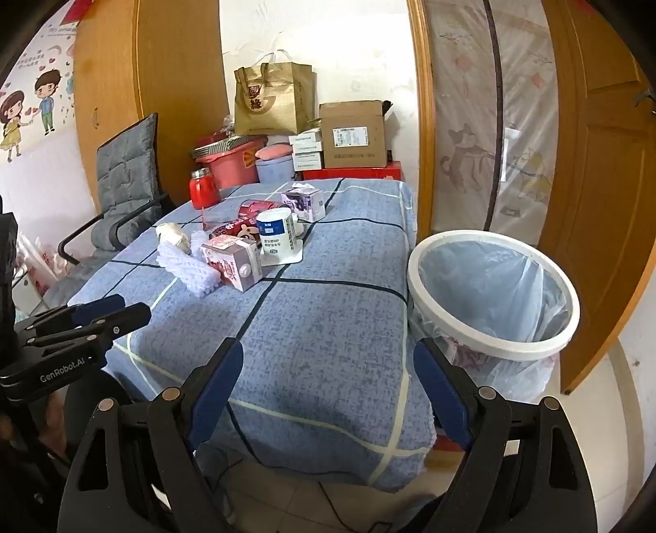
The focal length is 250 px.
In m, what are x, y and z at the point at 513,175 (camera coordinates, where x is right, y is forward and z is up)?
(1.033, 1.027, 0.552)

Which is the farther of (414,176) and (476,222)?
(476,222)

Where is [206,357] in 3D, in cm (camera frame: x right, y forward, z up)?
(-11.0, 20.7, -7.6)

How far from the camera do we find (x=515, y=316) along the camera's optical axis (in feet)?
1.030

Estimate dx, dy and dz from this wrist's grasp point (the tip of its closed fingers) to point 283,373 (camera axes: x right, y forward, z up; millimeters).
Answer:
(-35, 63, -43)

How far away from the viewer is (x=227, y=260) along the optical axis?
10.62 inches

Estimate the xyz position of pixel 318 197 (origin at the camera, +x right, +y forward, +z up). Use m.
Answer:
(-0.012, 0.416, 0.132)

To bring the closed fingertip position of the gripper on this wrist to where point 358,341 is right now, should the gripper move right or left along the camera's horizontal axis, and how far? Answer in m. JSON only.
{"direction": "right", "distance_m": 0.027}

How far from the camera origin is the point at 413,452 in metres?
0.165

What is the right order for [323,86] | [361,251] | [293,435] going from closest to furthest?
1. [293,435]
2. [361,251]
3. [323,86]

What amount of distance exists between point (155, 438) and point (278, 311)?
0.202 m

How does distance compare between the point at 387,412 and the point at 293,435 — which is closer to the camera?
the point at 387,412

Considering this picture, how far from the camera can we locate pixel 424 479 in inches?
17.51

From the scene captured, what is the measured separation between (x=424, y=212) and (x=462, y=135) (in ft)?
1.657

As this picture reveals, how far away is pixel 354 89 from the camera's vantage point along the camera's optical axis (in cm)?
86.1

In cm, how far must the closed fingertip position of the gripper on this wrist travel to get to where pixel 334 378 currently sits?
7.3

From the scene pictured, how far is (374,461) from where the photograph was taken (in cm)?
16.9

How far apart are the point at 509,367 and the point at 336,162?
914 mm

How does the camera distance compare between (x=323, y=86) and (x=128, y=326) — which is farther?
(x=323, y=86)

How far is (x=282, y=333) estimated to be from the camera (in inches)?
8.93

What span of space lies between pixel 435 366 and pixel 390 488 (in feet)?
0.676

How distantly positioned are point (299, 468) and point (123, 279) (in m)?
0.418

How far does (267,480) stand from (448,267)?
24.96 inches

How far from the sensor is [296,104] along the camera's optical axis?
0.797m

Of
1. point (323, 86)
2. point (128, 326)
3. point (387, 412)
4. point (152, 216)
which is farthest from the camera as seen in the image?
point (323, 86)

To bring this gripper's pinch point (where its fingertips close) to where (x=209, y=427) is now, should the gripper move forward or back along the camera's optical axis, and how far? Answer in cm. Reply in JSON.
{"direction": "back", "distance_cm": 6.1}

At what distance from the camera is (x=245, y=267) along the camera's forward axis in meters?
0.270
